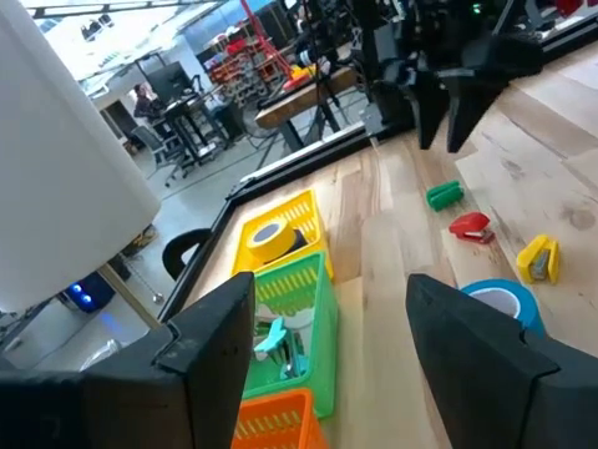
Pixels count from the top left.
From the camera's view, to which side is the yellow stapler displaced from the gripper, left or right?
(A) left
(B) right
B
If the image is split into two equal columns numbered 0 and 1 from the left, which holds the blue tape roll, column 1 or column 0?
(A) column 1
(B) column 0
A
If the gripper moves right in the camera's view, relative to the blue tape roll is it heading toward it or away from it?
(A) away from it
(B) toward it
B
